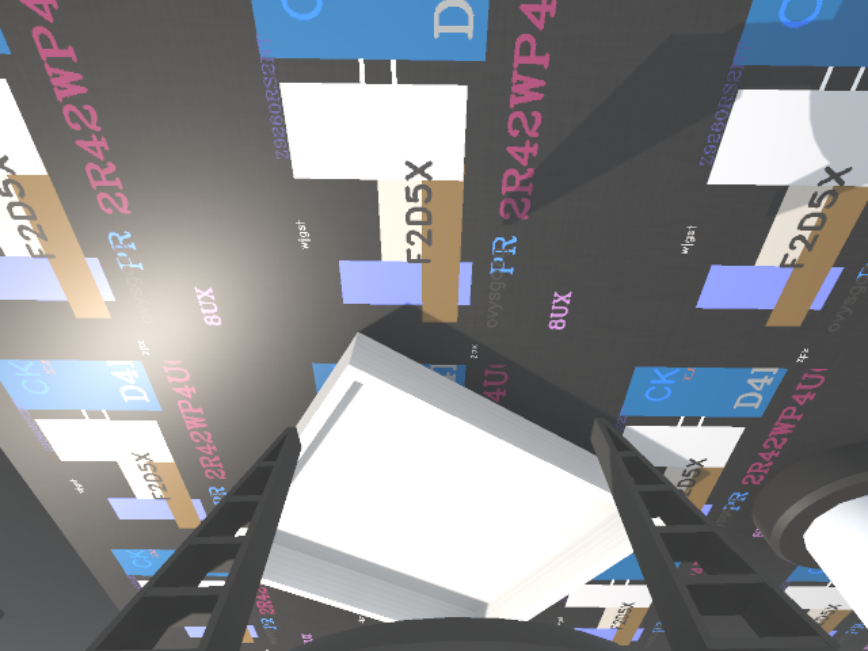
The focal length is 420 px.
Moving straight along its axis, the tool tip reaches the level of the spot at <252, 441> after 7 cm.
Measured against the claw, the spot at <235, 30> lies left.
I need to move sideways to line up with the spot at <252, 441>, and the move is 10 cm left.
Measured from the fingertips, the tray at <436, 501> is 14 cm away.
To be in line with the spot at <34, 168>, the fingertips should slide 15 cm left.
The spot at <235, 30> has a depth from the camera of 14 cm.
